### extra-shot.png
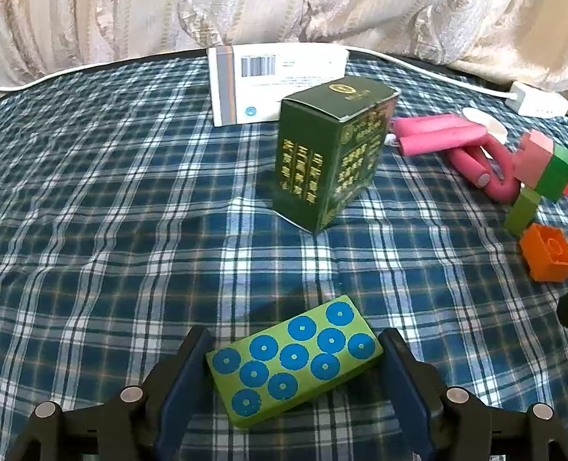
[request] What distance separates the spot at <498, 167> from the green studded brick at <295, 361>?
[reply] Approx. 9.5 in.
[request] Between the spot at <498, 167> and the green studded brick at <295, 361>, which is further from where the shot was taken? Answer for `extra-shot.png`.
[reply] The spot at <498, 167>.
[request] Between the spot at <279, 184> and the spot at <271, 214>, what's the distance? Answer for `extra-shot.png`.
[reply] Approx. 0.8 in.
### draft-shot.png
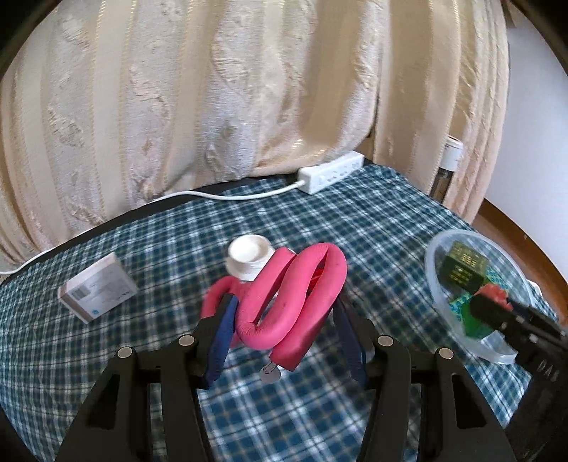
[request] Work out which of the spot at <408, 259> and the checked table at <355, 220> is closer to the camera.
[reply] The spot at <408, 259>.
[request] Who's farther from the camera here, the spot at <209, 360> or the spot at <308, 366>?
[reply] The spot at <308, 366>.
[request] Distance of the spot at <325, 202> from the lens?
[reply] Approx. 14.7 in.
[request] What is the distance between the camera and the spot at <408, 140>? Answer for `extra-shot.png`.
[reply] Approx. 8.4 in.
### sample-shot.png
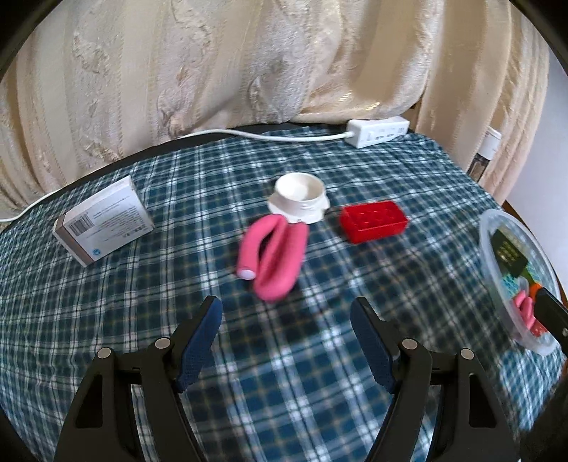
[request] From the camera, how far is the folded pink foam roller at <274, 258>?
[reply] Approx. 6.4 in.
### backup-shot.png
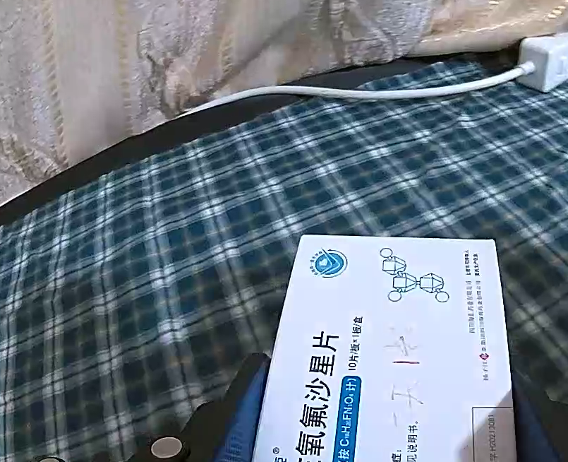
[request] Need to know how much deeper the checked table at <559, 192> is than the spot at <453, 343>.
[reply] Approx. 4.6 in.
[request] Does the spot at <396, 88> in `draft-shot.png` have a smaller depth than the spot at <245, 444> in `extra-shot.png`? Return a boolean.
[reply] False
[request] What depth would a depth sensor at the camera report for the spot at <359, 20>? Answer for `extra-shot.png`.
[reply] Approx. 13.8 in.
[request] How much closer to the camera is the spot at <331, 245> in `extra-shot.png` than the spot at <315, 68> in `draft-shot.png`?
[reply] 6.8 in.
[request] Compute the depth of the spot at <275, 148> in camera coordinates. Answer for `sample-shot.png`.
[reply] Approx. 12.2 in.
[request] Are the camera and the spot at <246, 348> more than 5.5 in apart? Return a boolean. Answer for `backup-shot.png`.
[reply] True
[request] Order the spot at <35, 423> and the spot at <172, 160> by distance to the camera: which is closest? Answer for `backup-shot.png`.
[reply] The spot at <35, 423>.
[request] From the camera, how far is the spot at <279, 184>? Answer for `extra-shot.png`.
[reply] Approx. 6.1 in.
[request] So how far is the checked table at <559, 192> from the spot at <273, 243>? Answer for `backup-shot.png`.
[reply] Approx. 6.7 in.
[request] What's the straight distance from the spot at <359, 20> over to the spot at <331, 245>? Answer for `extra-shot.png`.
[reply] Approx. 14.2 in.
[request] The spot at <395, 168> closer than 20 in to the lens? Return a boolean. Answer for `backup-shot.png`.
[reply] True
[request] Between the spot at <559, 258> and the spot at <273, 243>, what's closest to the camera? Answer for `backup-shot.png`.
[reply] The spot at <559, 258>.
